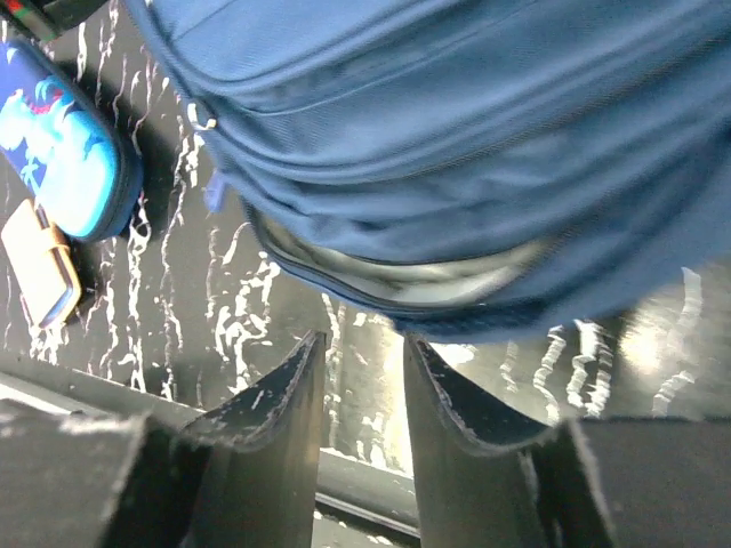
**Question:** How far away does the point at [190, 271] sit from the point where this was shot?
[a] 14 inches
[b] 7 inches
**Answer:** [a]

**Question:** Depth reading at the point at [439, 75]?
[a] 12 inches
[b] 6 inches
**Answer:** [b]

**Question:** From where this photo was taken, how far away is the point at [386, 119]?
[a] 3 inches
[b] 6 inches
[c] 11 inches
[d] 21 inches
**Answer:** [b]

